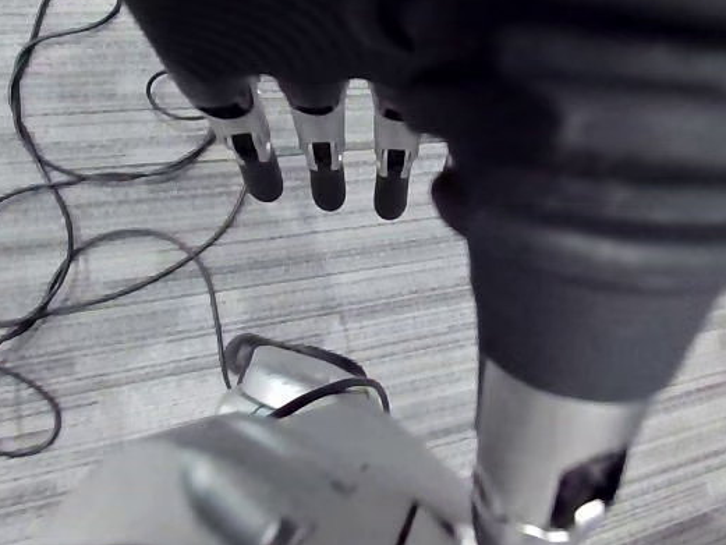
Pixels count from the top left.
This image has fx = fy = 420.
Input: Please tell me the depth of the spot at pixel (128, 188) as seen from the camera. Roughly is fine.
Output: 22 inches from the camera.
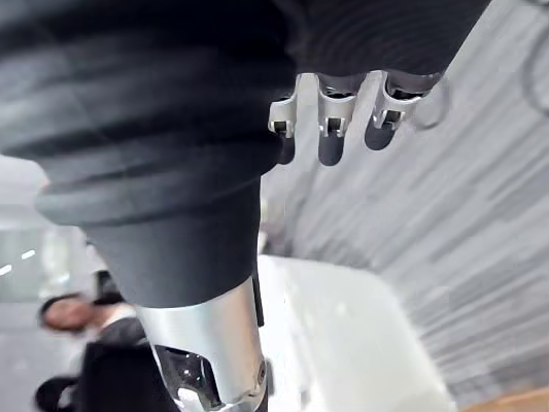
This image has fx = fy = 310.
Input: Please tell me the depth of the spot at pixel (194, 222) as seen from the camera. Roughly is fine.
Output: 2 inches from the camera.
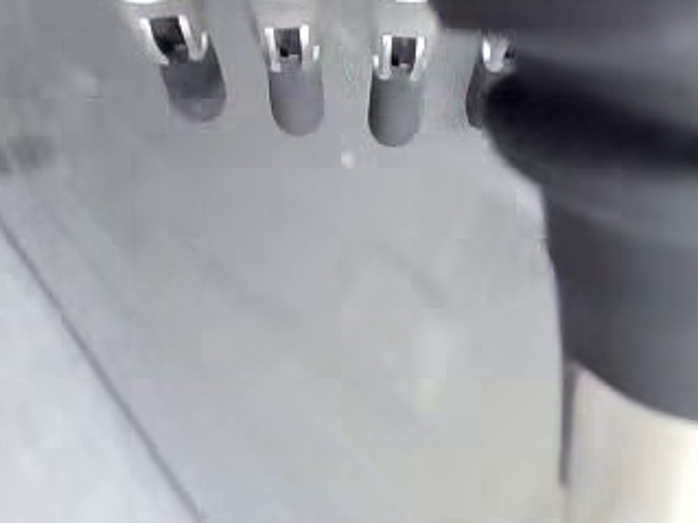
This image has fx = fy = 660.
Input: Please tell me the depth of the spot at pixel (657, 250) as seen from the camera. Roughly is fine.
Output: 2 inches from the camera.
